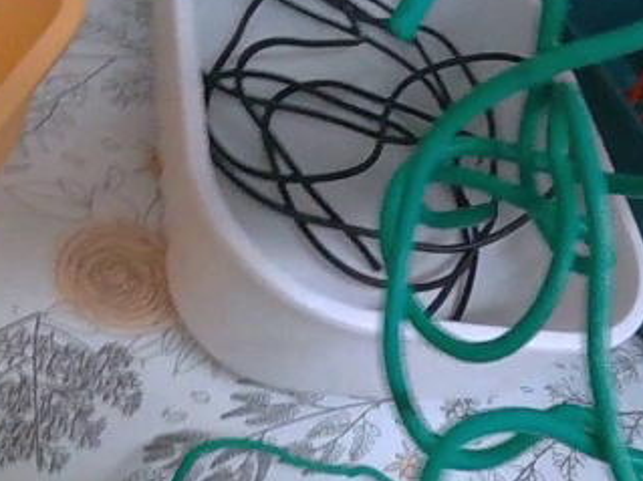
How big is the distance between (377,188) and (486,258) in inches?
2.10

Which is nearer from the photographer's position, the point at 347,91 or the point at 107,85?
the point at 107,85

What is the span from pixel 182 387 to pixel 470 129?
0.608 ft

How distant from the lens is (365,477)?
0.244m

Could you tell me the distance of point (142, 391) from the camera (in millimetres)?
232

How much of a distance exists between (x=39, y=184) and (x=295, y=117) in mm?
109

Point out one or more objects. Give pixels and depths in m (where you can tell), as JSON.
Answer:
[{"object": "tangled dark green cable", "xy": [593, 250]}, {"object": "white bowl", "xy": [202, 190], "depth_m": 0.200}, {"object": "black cable", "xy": [331, 107]}]

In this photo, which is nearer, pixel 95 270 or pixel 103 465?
pixel 103 465

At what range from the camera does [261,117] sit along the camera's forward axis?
1.008ft

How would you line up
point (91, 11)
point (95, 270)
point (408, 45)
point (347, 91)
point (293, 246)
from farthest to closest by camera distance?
point (408, 45) → point (347, 91) → point (91, 11) → point (293, 246) → point (95, 270)

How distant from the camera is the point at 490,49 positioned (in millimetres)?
359

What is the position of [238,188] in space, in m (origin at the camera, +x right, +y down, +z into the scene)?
(-0.029, -0.018, 0.291)

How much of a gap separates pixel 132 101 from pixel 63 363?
11.1 cm

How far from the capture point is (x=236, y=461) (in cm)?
23.0

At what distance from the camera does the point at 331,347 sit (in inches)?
8.29

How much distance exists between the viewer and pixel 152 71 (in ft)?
1.026

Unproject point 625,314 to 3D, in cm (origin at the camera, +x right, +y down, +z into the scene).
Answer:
(9.7, 2.4, 24.1)

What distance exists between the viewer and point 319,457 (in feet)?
0.792
